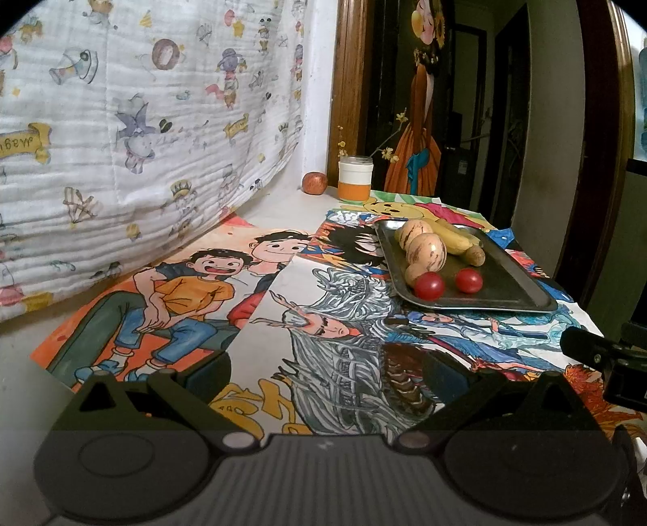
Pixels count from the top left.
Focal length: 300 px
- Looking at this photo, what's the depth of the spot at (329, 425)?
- It's 14.7 centimetres away.
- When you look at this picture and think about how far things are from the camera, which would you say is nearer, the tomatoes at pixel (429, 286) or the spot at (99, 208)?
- Looks like the spot at (99, 208).
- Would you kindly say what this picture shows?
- It shows a black gripper facing a surface covered with cartoon posters, with a dark tray of fruit-like and vegetable-like items on top and a patterned white cloth hanging to the left.
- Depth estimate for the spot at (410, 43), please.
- Close to 88.4 centimetres.
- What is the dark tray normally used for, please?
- Holding or carrying food and other items.
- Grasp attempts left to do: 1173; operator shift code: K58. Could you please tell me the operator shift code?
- The operator shift code is K58.
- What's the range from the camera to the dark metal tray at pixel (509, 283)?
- The camera is 34.2 centimetres from the dark metal tray at pixel (509, 283).
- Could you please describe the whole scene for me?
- A dark tray holding red, yellow and pale brown round or long items rests on a surface covered with colourful cartoon posters. A white cloth printed with small cartoon figures hangs on the left, and a doorway-like opening or mirror with a dark wooden frame is behind. Black gripper parts fill the bottom of the view.
